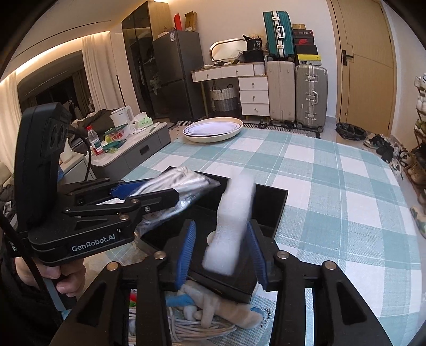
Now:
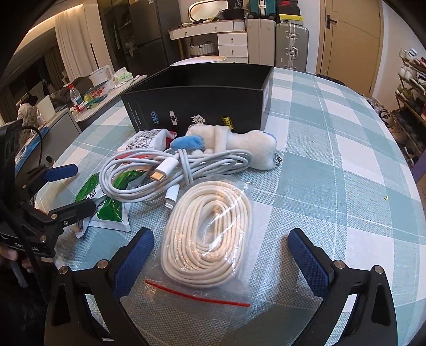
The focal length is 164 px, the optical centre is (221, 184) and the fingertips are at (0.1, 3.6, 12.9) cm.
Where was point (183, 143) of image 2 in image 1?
[176, 302]
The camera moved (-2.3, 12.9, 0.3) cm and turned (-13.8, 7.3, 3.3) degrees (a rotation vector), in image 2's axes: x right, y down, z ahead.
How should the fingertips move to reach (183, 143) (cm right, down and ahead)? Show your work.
Match in image 1: (176, 302)
Lens distortion: too large to triangulate
Depth by eye ~ 14.8 cm
Right of the camera ~ -3.5 cm
Down from the camera ~ -3.9 cm
From the fingertips = (right, down, depth) - fingertips = (-3.5, -3.9, 14.8) - (0.1, 3.6, 12.9) = (-3.6, -7.5, 1.9) cm
Would closing now pinch that exact spot? no
